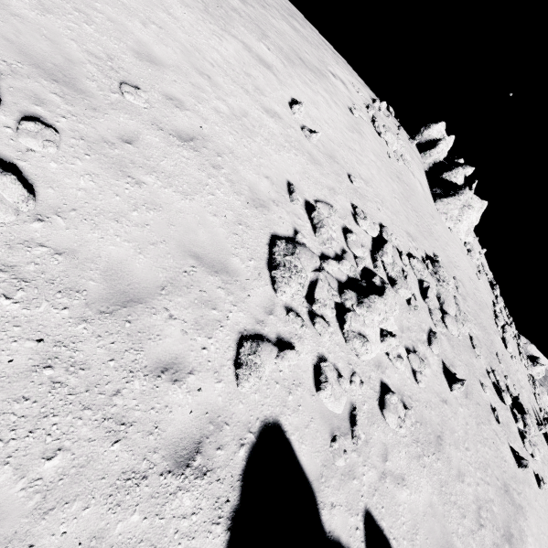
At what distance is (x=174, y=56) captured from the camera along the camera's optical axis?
25.0 feet

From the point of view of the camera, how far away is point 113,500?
300cm

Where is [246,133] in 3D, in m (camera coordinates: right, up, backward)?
(-0.79, 3.97, -8.36)

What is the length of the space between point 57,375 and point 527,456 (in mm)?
20084

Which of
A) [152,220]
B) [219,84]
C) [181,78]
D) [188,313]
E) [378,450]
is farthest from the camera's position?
[219,84]

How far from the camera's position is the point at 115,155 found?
5.05 m

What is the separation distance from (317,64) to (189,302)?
16488 millimetres

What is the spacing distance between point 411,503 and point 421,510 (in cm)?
42

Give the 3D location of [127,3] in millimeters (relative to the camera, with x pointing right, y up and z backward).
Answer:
(-3640, 6708, -7342)

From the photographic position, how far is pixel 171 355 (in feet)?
13.5

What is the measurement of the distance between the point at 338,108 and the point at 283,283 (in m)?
12.8

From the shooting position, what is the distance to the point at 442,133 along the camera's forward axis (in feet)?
83.5

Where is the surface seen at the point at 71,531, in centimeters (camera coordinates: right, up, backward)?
(-193, -246, -269)

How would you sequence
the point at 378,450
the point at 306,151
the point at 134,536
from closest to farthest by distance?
the point at 134,536
the point at 378,450
the point at 306,151

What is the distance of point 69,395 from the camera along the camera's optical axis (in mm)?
3138

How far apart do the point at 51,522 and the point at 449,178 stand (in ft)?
95.8

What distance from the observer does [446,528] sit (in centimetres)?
686

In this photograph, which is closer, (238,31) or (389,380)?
(389,380)

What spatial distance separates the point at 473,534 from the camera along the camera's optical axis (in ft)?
24.7

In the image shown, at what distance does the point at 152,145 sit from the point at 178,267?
105 inches

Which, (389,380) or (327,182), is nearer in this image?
(389,380)

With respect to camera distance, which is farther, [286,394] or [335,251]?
[335,251]

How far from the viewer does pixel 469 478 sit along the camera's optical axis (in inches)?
343
